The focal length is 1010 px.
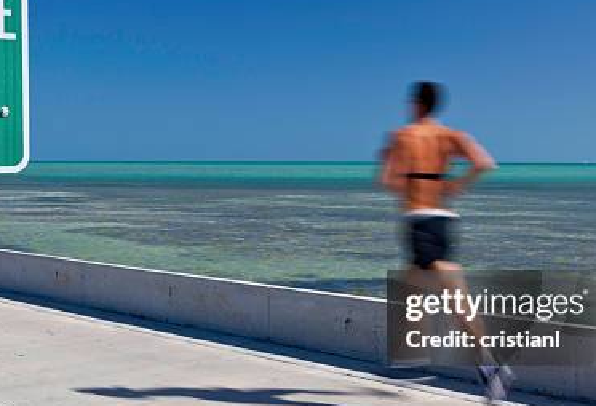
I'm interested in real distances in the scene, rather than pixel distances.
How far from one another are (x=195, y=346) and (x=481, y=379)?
9.29ft

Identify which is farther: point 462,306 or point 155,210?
point 155,210

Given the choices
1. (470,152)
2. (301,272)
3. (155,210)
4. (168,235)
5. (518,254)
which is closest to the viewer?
(470,152)

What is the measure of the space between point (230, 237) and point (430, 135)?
2273cm

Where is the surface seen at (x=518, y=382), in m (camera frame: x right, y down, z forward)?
(1.50, 1.22, 6.82)

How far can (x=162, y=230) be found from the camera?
104 feet

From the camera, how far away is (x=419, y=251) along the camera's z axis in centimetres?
623

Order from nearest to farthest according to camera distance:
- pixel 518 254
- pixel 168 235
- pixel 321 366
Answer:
pixel 321 366 → pixel 518 254 → pixel 168 235

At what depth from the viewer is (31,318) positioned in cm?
965

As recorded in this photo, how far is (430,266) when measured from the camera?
628 centimetres

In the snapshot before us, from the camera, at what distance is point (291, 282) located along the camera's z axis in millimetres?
17587

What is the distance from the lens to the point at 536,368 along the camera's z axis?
6.75m

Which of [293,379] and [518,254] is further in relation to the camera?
[518,254]

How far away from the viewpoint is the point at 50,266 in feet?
36.8

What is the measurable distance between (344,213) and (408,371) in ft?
122

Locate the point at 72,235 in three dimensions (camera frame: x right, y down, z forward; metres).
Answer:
(-6.60, 0.96, 29.47)

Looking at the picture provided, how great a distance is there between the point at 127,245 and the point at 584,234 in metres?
14.6

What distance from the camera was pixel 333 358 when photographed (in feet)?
25.6

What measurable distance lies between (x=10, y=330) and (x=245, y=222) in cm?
2734

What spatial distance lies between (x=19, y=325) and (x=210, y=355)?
2.33 meters

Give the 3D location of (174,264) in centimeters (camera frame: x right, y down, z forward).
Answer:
(-253, 127, 2071)

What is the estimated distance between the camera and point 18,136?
2513 mm
